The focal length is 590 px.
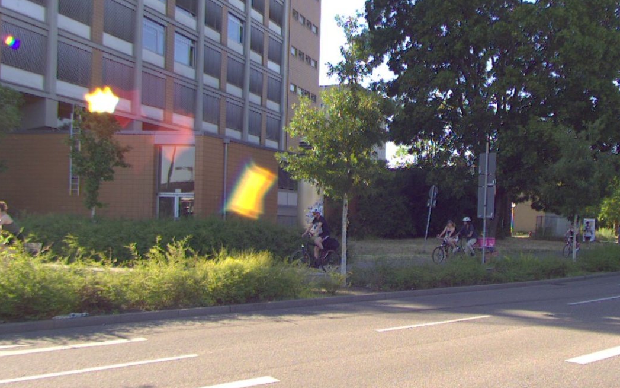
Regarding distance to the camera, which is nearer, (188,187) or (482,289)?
(482,289)

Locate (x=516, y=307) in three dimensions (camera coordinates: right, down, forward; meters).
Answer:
(4.15, 2.18, 11.52)

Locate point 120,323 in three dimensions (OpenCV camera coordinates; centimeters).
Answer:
(-296, 195, 928)

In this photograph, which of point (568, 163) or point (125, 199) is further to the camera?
point (125, 199)

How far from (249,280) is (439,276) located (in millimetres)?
5690

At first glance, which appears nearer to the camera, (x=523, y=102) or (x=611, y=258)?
(x=611, y=258)

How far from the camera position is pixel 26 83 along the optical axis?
107 feet

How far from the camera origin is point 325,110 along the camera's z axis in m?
13.9

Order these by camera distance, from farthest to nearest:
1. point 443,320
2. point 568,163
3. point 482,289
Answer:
point 568,163
point 482,289
point 443,320

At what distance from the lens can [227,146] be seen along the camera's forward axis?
90.7 ft

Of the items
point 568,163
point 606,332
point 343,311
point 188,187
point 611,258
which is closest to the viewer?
point 606,332

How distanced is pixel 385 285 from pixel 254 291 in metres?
3.62

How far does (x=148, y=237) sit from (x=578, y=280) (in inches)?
522

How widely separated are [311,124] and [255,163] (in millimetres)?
16010

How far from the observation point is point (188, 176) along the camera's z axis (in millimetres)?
29544

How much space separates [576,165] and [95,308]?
56.2 feet

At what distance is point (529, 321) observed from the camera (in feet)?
31.9

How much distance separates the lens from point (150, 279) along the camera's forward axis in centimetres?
1054

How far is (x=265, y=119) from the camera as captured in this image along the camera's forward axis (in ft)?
183

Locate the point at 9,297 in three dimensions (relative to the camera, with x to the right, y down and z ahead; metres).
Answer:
(-4.43, 1.48, 8.89)

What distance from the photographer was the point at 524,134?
2920 centimetres

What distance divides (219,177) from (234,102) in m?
24.4

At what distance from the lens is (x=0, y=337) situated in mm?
8143
